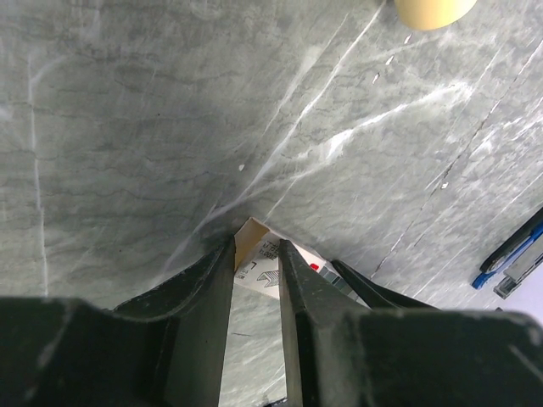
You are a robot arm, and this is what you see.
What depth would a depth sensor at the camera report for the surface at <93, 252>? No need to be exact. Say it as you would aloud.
one hundred twenty millimetres
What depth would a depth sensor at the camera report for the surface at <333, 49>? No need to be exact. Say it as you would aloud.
one hundred nineteen millimetres
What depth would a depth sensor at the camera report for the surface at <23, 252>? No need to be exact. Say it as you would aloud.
one hundred six millimetres
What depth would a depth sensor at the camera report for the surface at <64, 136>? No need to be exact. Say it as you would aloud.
ninety-three millimetres
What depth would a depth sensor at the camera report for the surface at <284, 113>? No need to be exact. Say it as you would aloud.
one hundred twenty-six millimetres
